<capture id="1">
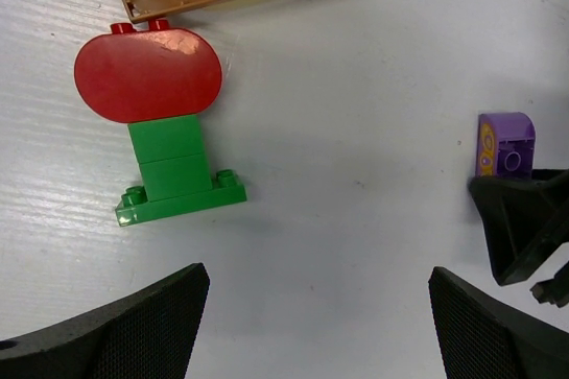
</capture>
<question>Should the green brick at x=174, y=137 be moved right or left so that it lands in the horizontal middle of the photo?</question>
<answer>right</answer>
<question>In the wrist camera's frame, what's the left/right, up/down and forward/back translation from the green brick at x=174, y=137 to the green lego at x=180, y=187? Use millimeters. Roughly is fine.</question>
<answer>right: 0; down: 24; forward: 6</answer>
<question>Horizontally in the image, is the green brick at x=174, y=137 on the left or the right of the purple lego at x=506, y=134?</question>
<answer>left</answer>
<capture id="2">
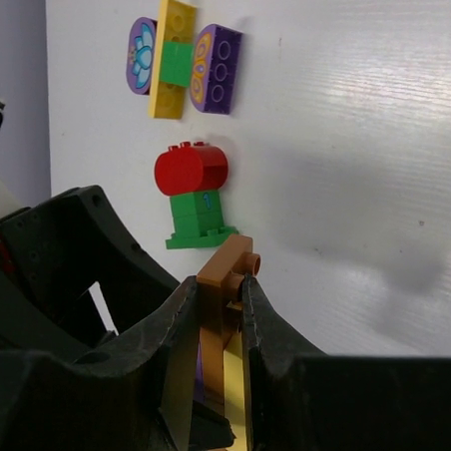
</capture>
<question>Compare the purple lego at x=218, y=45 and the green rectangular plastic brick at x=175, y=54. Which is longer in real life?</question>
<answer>purple lego</answer>
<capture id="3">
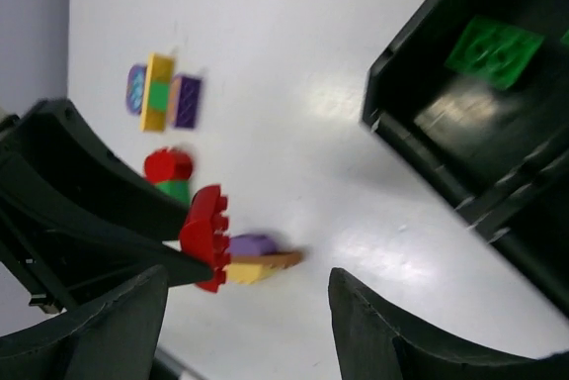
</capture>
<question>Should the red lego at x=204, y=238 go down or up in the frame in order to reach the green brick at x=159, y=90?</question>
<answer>up</answer>
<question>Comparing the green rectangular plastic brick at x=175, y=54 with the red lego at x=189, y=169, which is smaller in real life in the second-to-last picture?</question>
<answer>green rectangular plastic brick</answer>
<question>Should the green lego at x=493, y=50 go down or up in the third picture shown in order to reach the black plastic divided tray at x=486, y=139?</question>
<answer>down</answer>
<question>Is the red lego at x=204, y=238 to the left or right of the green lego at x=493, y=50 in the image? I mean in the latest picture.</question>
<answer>left</answer>
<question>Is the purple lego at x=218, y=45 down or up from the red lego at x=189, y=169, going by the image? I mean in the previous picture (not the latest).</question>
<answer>up</answer>
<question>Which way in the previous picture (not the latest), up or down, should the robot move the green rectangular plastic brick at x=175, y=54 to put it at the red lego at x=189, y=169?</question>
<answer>down</answer>
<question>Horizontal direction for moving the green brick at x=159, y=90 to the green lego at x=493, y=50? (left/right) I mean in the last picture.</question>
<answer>right</answer>
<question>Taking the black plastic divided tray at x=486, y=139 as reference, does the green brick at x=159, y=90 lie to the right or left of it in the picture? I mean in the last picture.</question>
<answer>left</answer>
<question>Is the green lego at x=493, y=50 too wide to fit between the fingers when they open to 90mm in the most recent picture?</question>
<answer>No</answer>
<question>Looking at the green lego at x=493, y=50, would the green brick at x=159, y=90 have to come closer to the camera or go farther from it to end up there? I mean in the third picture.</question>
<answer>closer</answer>
